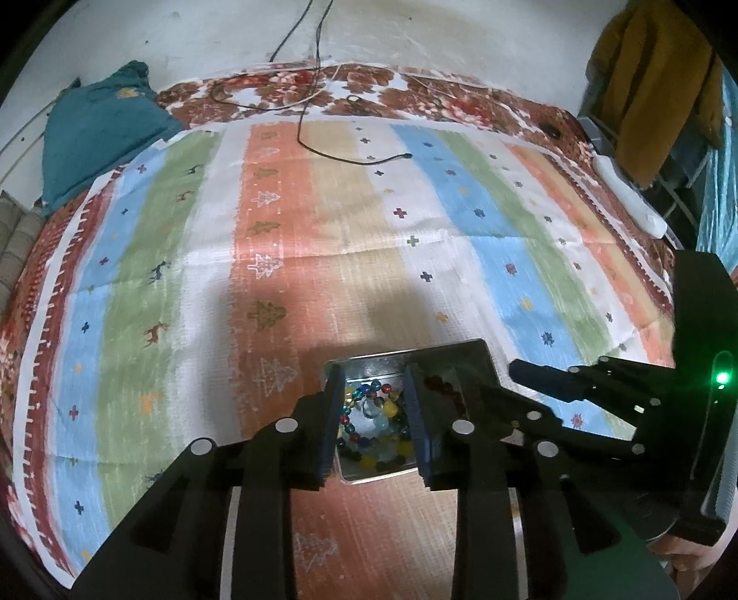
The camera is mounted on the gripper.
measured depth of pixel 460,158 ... 531 millimetres
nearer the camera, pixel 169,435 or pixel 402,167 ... pixel 169,435
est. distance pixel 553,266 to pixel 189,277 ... 527 millimetres
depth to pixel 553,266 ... 401 millimetres
